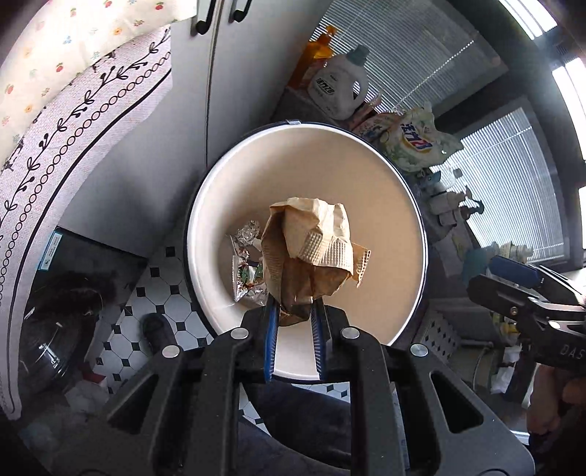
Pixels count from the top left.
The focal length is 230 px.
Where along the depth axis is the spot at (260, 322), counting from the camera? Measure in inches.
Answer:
3.4 in
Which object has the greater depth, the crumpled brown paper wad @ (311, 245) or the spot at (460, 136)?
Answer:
the spot at (460, 136)
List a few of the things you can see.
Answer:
Round bin, crumpled brown paper, bottles, patterned cloth, tiled floor
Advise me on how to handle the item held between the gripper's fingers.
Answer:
Grip lightly; it's thin and tears easily.
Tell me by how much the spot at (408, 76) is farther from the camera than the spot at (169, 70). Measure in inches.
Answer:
11.1 in
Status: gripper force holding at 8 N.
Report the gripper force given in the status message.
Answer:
The gripper force is 8 N.
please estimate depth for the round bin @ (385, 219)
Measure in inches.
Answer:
10.4 in
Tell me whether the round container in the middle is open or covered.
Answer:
It is open at the top, with no lid over it.
